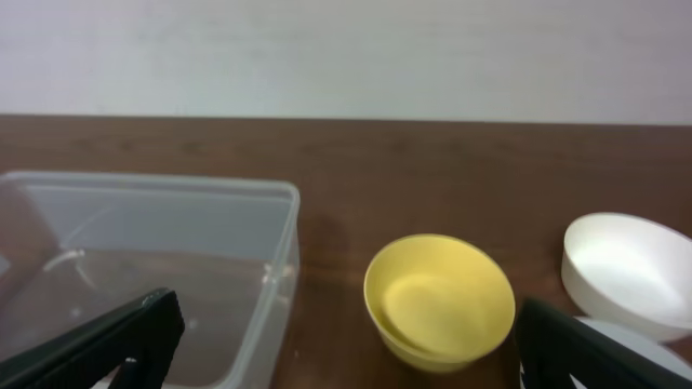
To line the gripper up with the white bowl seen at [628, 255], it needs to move twenty-eight centimetres right.
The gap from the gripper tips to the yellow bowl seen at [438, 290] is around twenty-six centimetres.
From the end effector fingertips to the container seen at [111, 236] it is thirty-nine centimetres.
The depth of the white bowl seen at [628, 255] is thirty-four centimetres.
